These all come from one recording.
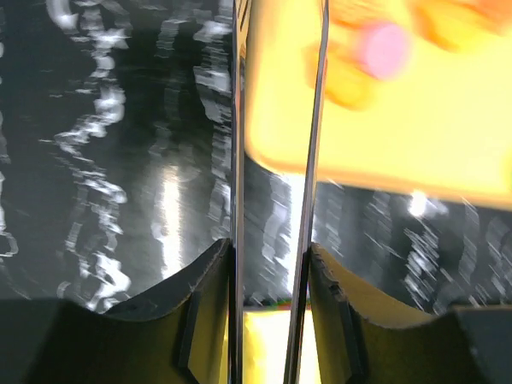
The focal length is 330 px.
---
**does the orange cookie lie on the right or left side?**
Right.

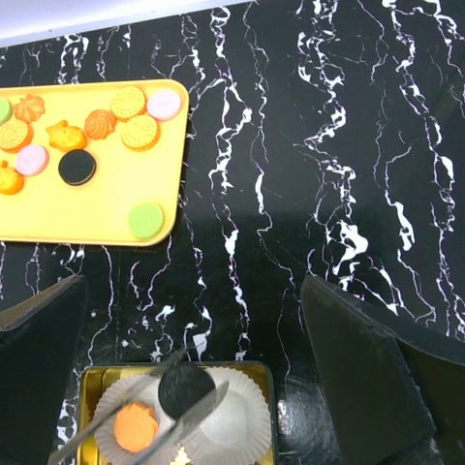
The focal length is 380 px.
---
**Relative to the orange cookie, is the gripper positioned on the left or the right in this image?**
Right.

